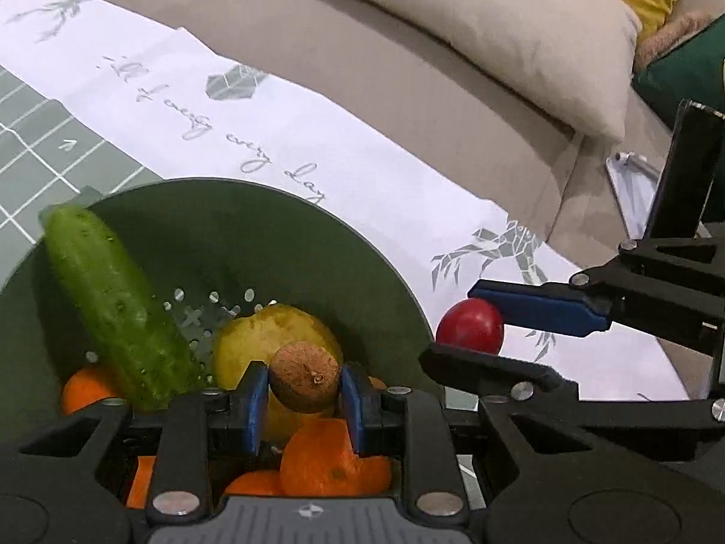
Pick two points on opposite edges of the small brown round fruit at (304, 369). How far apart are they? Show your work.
True size ~ 2.5 cm
Opposite edges: (304, 341), (304, 414)
Size in the image = 414 - 341 = 73 px
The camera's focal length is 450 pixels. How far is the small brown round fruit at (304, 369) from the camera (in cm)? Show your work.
Distance = focal length * true size / size in the image = 450 * 2.5 / 73 = 15.4 cm
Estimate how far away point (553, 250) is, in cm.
36.1
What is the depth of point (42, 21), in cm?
40.2
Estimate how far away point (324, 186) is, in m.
0.32
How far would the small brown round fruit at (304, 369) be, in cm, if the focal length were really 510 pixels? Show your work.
Distance = focal length * true size / size in the image = 510 * 2.5 / 73 = 17.5 cm
